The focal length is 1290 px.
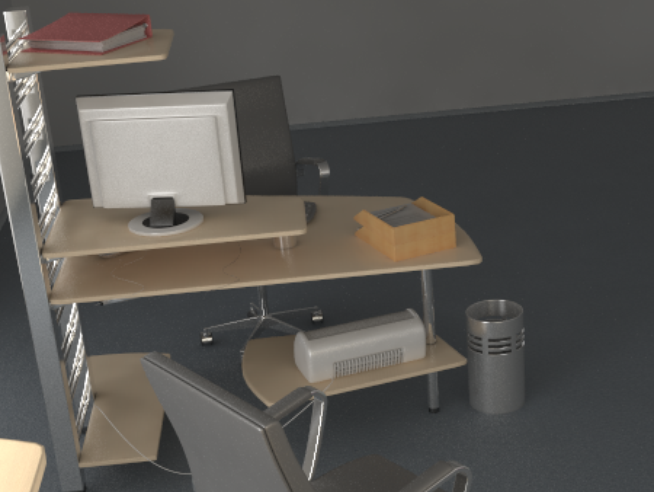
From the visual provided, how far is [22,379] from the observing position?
17.4 feet

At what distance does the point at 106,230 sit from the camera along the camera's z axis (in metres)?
4.22

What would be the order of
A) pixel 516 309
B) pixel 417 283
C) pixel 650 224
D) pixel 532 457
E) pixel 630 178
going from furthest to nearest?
pixel 630 178, pixel 650 224, pixel 417 283, pixel 516 309, pixel 532 457

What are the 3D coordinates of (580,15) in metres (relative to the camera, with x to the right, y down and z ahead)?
(1.66, -1.50, 8.52)

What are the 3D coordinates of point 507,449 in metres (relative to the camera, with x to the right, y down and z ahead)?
(0.63, 0.71, 4.44)

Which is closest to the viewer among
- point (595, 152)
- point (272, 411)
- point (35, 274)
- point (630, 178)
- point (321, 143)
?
point (272, 411)

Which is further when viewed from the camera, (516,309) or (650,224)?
(650,224)

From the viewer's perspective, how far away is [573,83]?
8.67 m

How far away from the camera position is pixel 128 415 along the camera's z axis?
4621 mm

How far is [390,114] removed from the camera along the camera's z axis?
868 cm

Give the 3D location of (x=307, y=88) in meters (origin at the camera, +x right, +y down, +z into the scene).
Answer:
(-0.13, -1.03, 8.59)

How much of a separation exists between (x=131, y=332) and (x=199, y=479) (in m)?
2.71

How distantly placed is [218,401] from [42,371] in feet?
5.56

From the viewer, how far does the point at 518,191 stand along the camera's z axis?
7062 millimetres

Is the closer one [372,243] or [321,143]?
[372,243]

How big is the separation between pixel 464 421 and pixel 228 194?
48.7 inches

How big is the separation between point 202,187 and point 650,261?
261cm

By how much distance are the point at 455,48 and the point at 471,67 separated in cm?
17

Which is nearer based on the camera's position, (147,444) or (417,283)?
(147,444)

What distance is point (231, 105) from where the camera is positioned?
411 centimetres

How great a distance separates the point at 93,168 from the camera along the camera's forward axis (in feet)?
13.9

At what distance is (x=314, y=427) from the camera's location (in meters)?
3.30

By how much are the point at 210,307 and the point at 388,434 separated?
4.99ft
